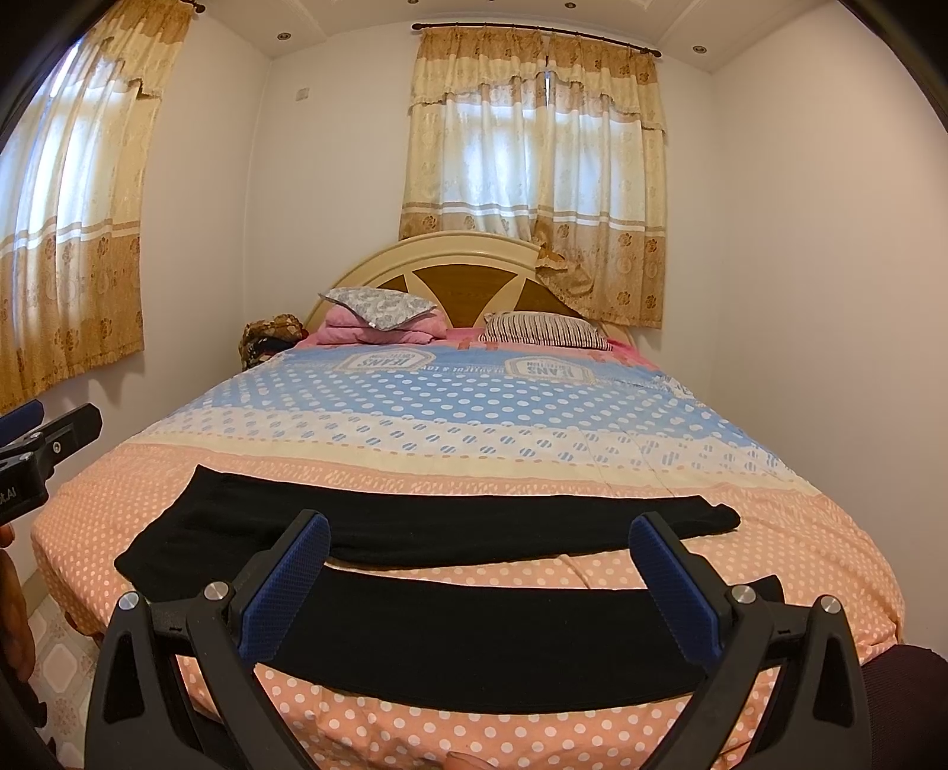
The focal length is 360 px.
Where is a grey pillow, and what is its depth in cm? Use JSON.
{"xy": [386, 308], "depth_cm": 150.8}
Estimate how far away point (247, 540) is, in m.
0.37
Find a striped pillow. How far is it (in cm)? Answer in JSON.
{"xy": [525, 327], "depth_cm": 169.1}
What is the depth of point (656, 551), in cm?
9.3
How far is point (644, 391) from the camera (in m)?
1.07
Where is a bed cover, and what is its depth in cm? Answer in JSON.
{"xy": [462, 415], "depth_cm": 83.9}
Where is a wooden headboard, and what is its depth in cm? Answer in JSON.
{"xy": [475, 273], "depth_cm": 187.8}
